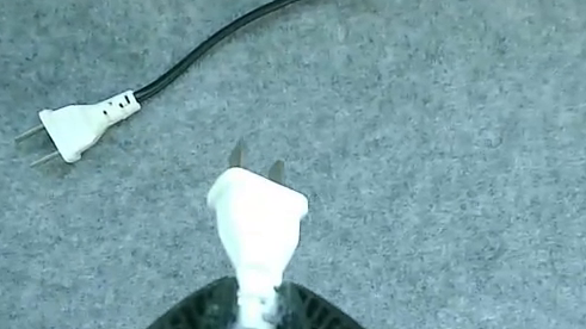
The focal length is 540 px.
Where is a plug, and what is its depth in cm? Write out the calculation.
Location: (75, 128)
Edge pixels: (74, 105), (84, 151)
Size in the image = √((84 − 74)² + (151 − 105)²) = 47 px
Physical size ≈ 1.9 cm
Depth = focal length × physical size ÷ size in the image = 540 × 1.9 ÷ 47 = 21.8 cm
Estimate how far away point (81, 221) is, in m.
0.238
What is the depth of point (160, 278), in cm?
24.4
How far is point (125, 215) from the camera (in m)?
0.239
